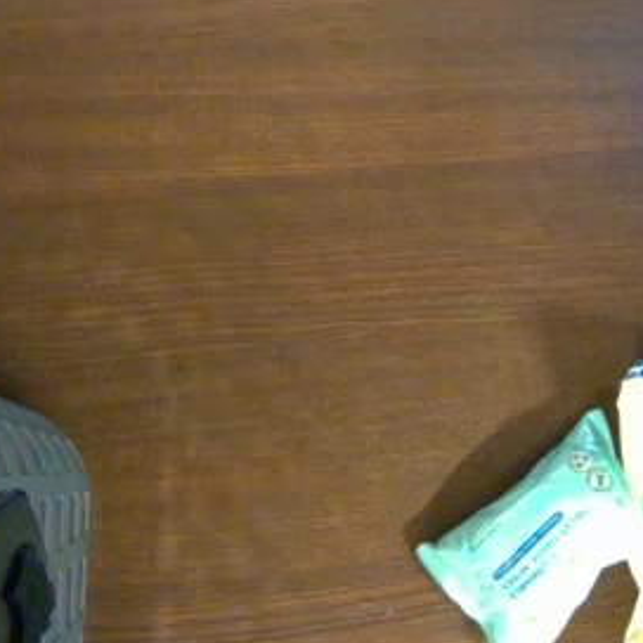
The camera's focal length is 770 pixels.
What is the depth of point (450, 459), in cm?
45.0
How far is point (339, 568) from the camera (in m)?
0.432
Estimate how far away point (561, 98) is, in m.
0.509
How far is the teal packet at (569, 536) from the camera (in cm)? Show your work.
Real span ~ 10.8 cm
Edges: (471, 614), (627, 491)
Apparent span = sqrt((627 - 471)**2 + (614 - 491)**2) = 199 px
Distance from the camera = focal length * real span / apparent span = 770 * 10.8 / 199 = 41.8 cm
